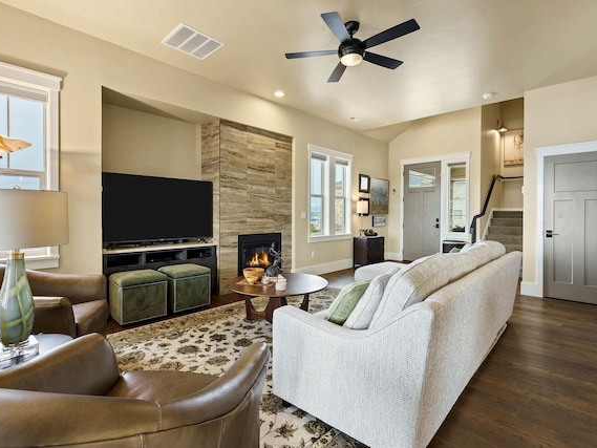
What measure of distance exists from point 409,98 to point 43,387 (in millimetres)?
5374

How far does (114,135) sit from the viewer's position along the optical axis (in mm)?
4167

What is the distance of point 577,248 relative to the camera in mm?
4283

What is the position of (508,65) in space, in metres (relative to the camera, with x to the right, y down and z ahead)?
(2.60, -1.96, 3.87)

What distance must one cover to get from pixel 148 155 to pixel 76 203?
1409 millimetres

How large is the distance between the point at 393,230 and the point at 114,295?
6.42 m

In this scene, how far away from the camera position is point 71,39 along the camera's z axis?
10.7 ft

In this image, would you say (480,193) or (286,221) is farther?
(480,193)

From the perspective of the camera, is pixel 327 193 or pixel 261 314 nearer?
pixel 261 314

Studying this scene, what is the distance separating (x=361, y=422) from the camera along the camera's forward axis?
153cm

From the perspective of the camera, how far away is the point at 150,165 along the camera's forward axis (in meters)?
4.52

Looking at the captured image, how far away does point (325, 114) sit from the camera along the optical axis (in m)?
5.91

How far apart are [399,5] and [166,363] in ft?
11.8

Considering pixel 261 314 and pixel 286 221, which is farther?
pixel 286 221

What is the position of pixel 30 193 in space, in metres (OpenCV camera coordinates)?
(-1.20, -0.14, 1.44)

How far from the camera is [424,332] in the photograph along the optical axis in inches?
49.9

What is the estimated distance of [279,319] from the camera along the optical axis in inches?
73.7

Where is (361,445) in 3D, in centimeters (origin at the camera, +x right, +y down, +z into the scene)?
(33, 116, 165)

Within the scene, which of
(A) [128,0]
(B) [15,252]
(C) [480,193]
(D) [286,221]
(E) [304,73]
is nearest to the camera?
(B) [15,252]

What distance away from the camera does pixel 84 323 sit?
2230 millimetres

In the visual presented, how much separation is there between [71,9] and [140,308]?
294 cm

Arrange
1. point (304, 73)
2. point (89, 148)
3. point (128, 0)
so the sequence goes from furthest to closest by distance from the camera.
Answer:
point (304, 73) > point (89, 148) > point (128, 0)

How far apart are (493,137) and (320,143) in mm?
4581
